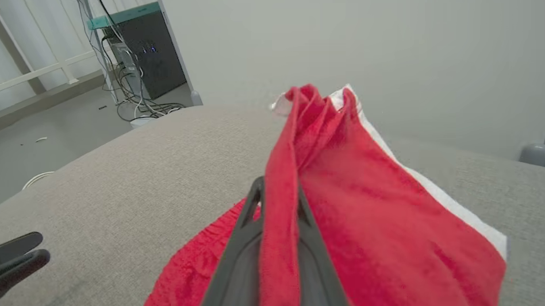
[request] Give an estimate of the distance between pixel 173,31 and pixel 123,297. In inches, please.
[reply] Pixel 173,31 and pixel 123,297 sit about 34.1 inches from each other.
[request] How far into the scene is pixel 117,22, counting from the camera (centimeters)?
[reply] The range from the camera to pixel 117,22 is 142.4 centimeters.
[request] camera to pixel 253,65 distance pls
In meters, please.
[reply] The camera sees pixel 253,65 at a depth of 0.778 meters.
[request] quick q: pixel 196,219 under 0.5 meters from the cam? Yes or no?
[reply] Yes
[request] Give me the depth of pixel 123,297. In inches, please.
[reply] Pixel 123,297 is at a depth of 8.6 inches.
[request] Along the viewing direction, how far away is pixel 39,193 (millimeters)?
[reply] From where the picture was taken, pixel 39,193 is about 418 millimeters away.
